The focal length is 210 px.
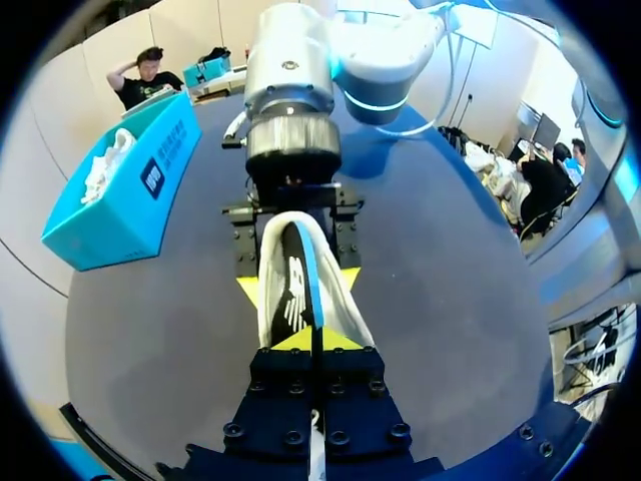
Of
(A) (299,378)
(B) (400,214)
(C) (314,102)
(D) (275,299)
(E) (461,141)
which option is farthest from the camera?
(E) (461,141)

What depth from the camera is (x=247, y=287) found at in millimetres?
183

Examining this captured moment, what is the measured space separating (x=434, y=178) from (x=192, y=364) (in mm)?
489

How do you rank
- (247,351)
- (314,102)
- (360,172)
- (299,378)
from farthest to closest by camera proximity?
(360,172)
(247,351)
(314,102)
(299,378)

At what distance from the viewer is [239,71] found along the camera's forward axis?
1057 millimetres

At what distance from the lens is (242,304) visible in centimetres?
23.4

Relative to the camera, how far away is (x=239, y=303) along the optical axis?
0.23m

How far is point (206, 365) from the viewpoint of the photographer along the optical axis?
0.19 metres

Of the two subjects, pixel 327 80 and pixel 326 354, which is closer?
pixel 326 354

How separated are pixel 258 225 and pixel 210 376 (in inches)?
8.25

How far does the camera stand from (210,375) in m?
0.19

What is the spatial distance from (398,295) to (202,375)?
0.835ft

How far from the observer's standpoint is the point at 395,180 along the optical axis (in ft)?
1.12

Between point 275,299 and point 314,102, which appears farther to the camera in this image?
point 314,102

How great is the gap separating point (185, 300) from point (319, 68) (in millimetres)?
311

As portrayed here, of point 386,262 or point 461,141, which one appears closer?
point 386,262

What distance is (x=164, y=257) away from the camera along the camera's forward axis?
0.26 meters

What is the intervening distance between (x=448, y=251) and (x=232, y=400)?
0.34m

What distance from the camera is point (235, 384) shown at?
0.18 m

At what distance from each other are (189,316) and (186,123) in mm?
412

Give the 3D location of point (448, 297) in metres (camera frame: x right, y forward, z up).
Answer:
(0.172, 0.237, -0.068)

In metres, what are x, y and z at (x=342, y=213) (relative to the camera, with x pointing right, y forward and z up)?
(0.022, 0.192, 0.029)

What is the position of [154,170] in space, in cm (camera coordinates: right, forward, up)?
(-26.8, 25.5, 12.2)
